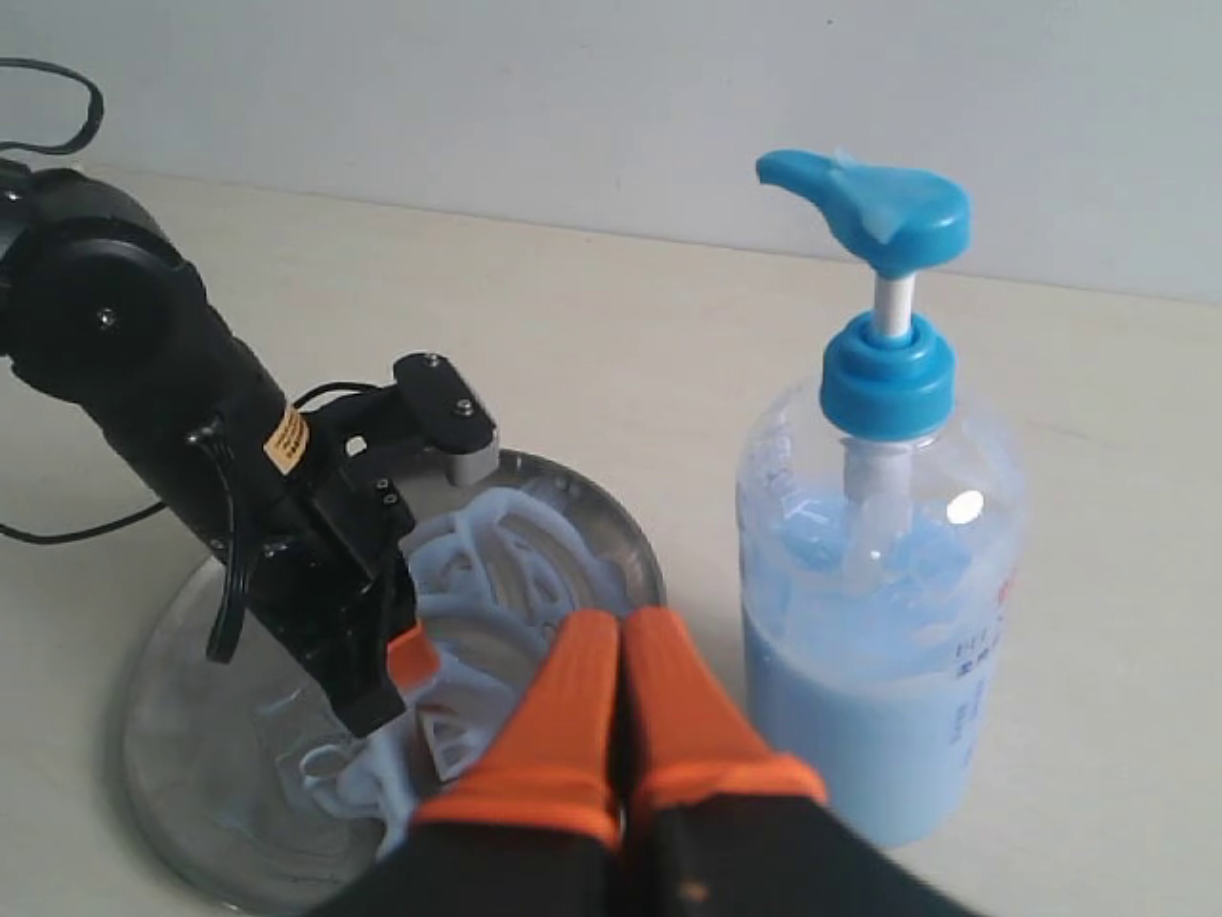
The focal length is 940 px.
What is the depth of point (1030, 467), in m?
0.501
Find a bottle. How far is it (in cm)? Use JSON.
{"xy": [881, 486], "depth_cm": 26.3}
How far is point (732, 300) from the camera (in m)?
0.643
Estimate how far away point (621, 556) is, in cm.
47.4
